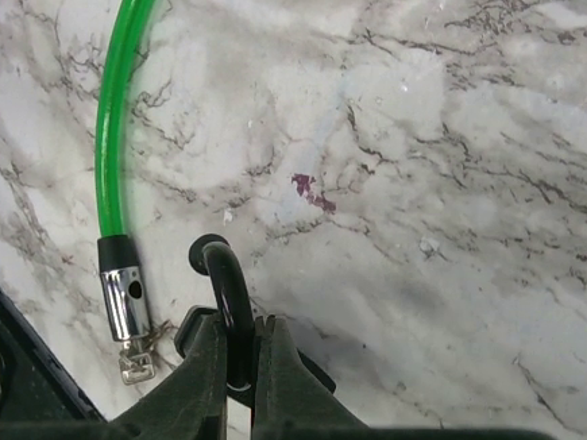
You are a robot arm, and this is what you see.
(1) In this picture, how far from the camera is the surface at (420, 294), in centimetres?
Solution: 19.8 centimetres
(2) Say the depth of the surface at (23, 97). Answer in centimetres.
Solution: 36.6 centimetres
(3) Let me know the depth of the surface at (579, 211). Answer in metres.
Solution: 0.165 metres
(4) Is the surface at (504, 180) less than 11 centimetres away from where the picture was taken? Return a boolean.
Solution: False
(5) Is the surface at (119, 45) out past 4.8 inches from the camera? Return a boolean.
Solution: True
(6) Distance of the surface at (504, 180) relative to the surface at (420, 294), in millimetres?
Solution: 51 millimetres
